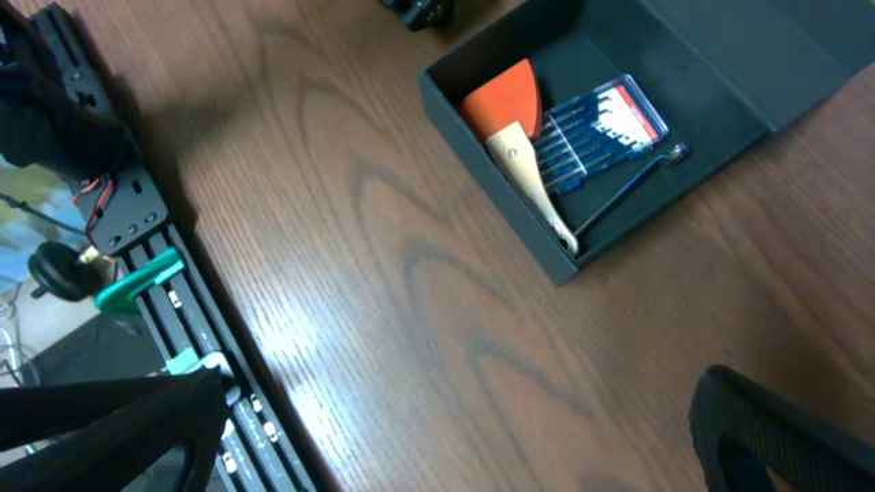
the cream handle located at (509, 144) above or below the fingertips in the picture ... above
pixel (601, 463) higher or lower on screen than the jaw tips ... lower
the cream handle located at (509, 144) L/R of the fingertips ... right
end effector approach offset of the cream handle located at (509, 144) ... 30.5 cm
